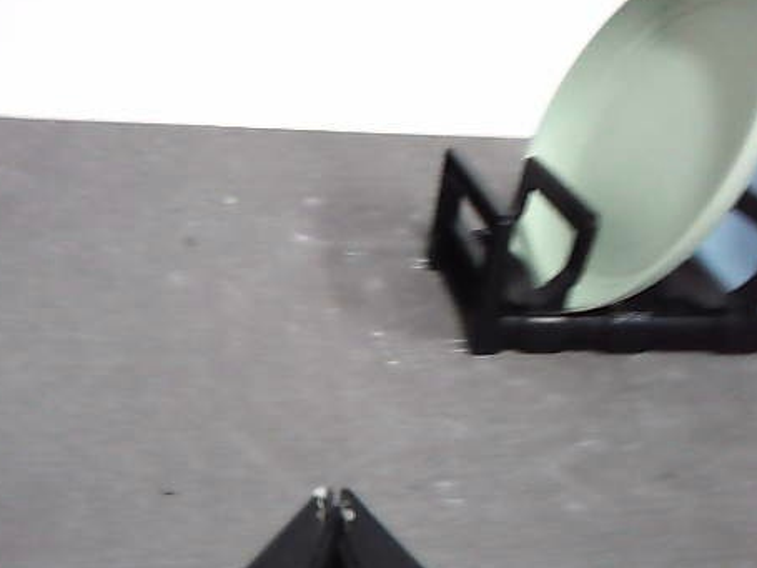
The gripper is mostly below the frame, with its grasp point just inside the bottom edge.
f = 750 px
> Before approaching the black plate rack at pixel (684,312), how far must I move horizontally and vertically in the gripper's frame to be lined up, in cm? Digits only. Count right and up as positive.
(+20.3, -5.6)
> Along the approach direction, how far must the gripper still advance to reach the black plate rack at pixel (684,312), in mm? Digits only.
319
